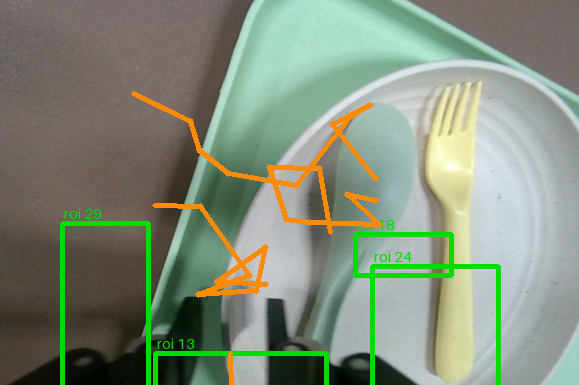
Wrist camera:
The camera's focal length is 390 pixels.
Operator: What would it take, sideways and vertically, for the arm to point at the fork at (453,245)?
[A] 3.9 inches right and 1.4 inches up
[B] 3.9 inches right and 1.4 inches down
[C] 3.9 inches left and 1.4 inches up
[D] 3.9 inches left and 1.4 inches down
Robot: A
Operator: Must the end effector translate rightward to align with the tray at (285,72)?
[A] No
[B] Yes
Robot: B
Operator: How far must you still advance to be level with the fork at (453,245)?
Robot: 0.6 inches
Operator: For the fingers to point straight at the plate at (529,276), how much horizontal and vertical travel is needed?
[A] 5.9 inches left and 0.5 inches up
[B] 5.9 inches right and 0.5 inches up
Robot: B
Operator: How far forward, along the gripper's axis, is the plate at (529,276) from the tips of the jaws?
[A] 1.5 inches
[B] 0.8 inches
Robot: A
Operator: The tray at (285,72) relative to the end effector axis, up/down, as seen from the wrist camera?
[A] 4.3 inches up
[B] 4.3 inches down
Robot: A
